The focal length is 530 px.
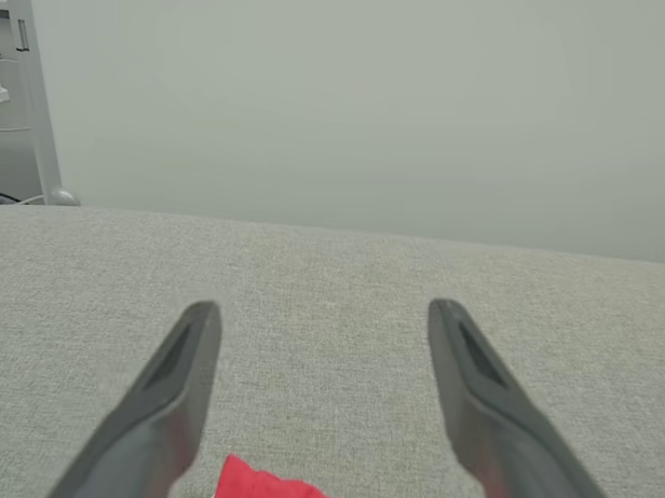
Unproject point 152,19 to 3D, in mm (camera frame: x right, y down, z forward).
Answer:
(-198, -253, 579)

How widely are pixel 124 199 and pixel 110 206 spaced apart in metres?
0.024

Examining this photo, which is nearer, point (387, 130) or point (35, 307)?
point (35, 307)

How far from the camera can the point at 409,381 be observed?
11.50 inches

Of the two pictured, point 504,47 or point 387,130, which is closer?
point 504,47

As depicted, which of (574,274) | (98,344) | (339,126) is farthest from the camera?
(339,126)

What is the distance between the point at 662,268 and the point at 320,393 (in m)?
0.370

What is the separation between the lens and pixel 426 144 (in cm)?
64.8

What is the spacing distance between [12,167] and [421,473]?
4.548ft

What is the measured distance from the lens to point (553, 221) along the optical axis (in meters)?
0.699

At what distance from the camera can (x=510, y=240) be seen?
2.355 feet

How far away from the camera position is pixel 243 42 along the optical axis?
590 millimetres

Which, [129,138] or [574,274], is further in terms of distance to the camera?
[129,138]

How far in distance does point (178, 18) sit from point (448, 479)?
21.30 inches

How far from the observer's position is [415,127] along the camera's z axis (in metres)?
0.638

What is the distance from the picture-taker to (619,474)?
0.844ft

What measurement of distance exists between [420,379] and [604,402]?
0.343 ft

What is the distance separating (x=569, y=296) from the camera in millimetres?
395

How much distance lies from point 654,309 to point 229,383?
318 millimetres

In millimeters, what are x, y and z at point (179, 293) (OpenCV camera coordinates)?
(-101, 29, 338)

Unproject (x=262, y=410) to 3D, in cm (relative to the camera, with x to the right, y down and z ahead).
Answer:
(-3.6, 8.3, 26.2)

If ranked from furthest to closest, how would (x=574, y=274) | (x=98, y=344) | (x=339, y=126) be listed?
(x=339, y=126) → (x=574, y=274) → (x=98, y=344)

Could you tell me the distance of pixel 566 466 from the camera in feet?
0.225
